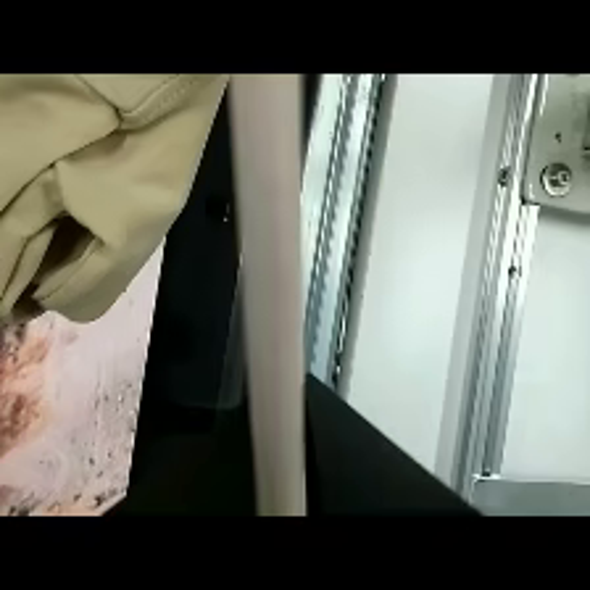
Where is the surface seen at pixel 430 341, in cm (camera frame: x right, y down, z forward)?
(8.5, 2.0, 34.8)

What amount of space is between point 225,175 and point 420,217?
0.108 m

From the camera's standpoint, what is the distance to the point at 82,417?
0.988ft

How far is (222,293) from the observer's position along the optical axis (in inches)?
12.50

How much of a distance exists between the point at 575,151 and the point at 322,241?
0.498ft

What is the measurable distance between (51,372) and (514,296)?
0.250 meters

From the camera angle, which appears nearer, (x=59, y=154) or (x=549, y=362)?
(x=59, y=154)

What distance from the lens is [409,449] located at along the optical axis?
1.145 ft

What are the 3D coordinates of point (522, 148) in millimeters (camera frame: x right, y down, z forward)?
(135, -86, 348)

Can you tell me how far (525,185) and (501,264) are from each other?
0.045 m

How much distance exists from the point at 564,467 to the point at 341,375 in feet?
0.509

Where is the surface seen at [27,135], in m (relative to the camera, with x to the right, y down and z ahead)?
(-0.092, -0.063, 0.234)

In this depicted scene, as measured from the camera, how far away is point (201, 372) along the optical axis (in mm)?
317

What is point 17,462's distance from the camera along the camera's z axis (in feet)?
0.964

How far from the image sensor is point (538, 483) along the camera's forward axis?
36.1 cm

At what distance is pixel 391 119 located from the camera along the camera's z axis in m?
0.335

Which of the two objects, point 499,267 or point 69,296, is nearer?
point 69,296

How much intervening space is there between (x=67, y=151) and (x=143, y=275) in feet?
0.272

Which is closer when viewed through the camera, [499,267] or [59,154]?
[59,154]

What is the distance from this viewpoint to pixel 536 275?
363 mm

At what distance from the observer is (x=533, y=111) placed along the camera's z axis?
13.52 inches
